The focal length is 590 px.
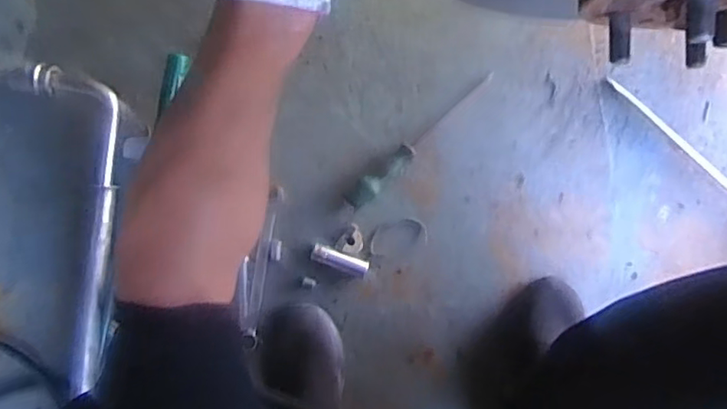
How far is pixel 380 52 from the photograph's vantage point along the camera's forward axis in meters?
0.780

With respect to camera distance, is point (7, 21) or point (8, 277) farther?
point (8, 277)

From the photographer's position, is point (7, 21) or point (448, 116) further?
point (448, 116)

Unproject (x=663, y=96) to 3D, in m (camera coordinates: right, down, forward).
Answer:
(0.390, -0.140, 0.769)

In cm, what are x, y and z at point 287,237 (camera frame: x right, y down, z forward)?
(-10.4, 4.6, 81.2)

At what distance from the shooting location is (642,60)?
29.90 inches

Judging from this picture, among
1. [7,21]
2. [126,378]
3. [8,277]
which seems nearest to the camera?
[7,21]

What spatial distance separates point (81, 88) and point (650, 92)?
2.476ft

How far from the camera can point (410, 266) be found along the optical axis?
2.651 ft

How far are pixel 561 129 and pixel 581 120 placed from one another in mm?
27

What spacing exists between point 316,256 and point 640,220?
438 millimetres

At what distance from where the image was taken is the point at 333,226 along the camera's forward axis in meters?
0.806

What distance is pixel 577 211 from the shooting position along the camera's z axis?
2.587ft

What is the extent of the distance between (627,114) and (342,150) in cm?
37.8

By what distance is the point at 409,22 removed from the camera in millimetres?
778

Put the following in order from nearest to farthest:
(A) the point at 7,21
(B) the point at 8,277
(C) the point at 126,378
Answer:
(A) the point at 7,21, (C) the point at 126,378, (B) the point at 8,277

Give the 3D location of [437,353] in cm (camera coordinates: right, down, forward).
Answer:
(10.2, 20.5, 81.2)

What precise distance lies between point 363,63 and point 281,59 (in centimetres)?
50.3

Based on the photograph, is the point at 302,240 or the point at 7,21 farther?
the point at 302,240

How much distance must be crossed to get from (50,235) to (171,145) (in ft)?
2.038

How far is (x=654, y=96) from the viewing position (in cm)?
76.9

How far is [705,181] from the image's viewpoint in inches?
30.54

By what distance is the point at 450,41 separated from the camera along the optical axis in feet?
2.547
